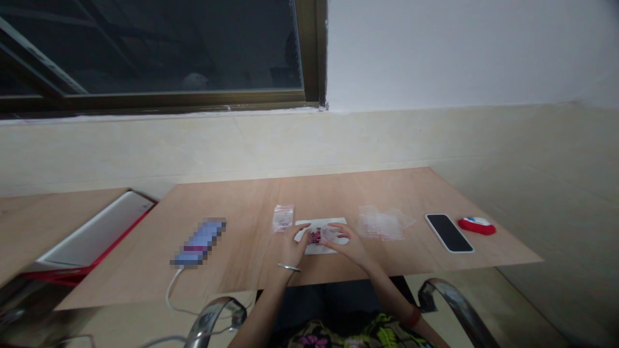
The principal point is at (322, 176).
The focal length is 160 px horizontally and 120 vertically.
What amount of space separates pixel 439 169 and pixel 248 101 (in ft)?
2.984

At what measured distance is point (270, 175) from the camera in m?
0.735

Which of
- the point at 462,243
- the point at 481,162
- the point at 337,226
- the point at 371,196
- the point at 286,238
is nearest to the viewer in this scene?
the point at 286,238

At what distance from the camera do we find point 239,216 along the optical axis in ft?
1.838

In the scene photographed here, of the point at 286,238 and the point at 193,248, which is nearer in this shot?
the point at 286,238

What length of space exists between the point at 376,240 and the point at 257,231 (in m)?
0.375

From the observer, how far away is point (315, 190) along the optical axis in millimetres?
679

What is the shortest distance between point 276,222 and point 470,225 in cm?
62.2

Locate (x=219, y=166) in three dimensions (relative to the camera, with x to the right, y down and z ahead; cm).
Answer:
(-43.5, -5.4, 66.4)

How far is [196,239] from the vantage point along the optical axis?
46.9cm

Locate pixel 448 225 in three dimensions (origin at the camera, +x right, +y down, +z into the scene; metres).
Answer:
(0.401, 0.209, 0.503)

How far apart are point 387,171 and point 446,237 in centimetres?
42.5

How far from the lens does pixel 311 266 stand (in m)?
0.426

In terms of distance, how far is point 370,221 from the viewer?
0.526 metres

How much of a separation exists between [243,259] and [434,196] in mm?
730

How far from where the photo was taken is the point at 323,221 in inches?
21.06

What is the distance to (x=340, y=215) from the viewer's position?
1.834ft

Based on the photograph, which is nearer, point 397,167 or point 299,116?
point 299,116

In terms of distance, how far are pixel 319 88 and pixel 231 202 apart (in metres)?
0.618

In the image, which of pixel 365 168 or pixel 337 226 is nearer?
pixel 337 226

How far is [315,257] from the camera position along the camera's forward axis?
0.449 meters

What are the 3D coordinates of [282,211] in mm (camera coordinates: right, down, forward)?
(-145, 171, 568)

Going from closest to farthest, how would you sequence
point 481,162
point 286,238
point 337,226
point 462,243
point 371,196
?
point 286,238, point 337,226, point 462,243, point 371,196, point 481,162
